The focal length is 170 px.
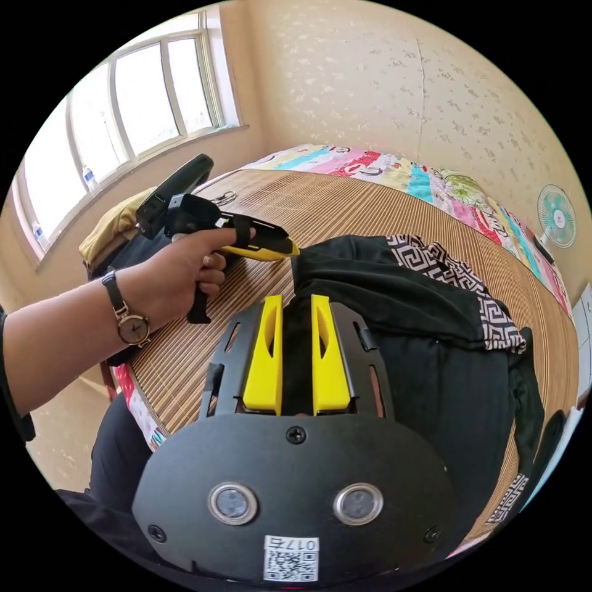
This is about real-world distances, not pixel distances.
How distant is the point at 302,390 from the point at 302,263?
18.3 cm

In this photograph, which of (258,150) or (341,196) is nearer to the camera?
(341,196)

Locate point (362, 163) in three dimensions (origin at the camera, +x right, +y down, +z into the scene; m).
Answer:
(0.357, -0.735, 0.715)

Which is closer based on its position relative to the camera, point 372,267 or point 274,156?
point 372,267

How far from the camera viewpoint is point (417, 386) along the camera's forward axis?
17.0 centimetres

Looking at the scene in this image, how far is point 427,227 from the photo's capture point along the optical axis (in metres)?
0.356

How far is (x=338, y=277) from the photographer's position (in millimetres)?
248

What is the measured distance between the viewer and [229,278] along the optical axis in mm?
300

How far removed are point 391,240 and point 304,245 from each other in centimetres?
17.2

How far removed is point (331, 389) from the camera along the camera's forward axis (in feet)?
0.208

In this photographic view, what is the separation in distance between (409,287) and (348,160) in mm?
948

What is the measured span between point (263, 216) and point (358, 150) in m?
1.102

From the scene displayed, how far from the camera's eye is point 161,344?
0.232m

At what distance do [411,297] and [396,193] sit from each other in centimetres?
47.1

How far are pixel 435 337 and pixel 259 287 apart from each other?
282mm

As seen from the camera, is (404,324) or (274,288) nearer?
(404,324)

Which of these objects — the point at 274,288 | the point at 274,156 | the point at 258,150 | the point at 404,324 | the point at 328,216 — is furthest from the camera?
the point at 258,150

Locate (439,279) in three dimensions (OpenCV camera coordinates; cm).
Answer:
(25.8, -3.8, 24.7)

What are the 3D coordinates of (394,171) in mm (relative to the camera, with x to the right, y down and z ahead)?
(496, -653, 646)

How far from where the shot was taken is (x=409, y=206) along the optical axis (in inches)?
16.45

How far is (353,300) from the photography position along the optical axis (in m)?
0.231

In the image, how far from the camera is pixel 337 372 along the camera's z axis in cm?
7.0

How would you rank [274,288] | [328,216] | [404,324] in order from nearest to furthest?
[404,324]
[274,288]
[328,216]
